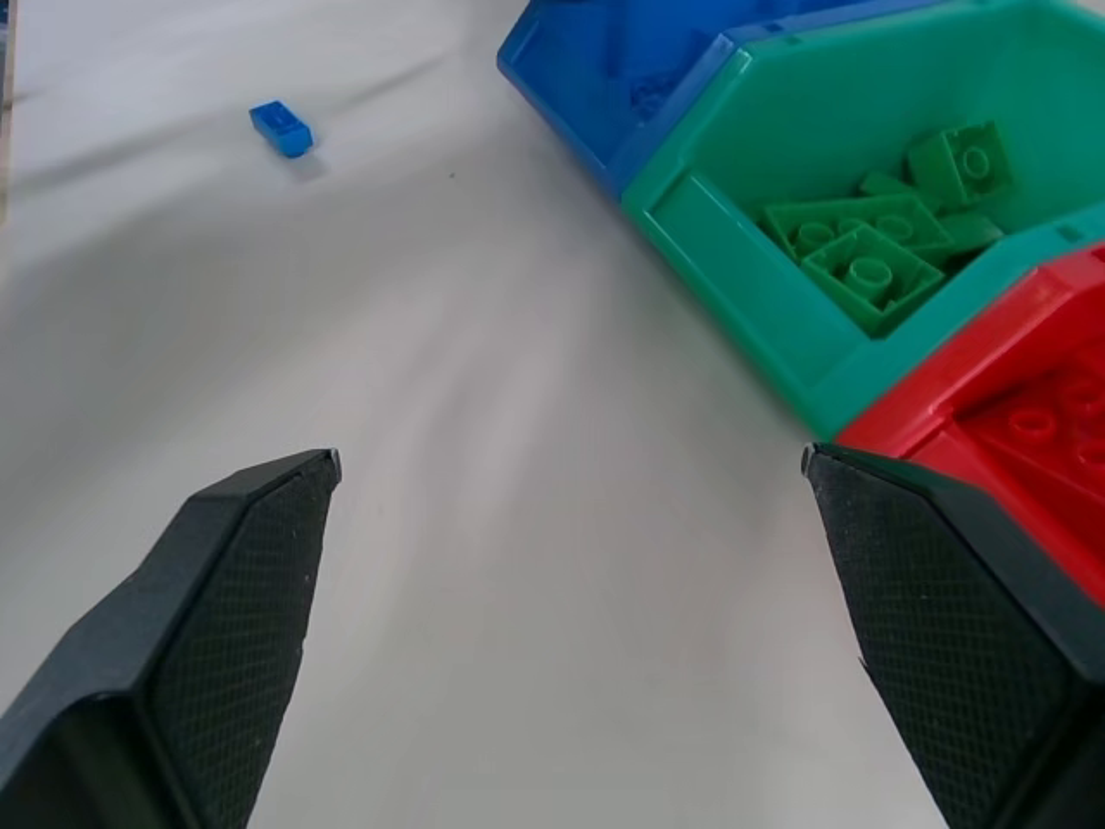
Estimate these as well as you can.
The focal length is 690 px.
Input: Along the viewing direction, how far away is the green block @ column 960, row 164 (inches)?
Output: about 10.7 in
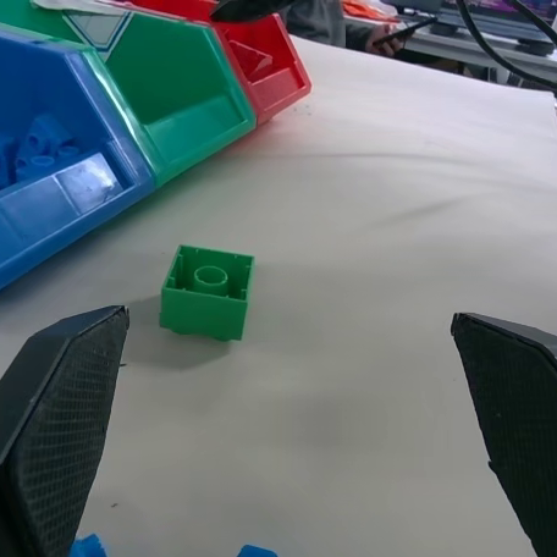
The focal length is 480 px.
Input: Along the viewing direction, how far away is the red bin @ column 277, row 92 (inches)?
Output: about 14.4 in
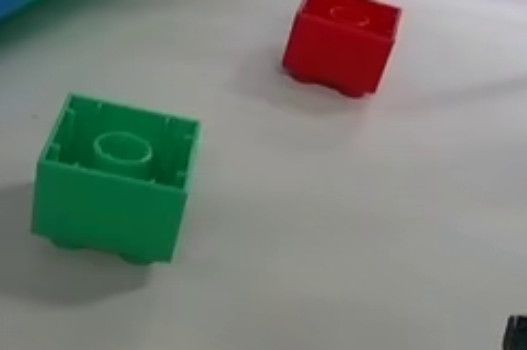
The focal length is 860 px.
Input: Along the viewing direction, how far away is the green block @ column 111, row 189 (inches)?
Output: about 7.3 in
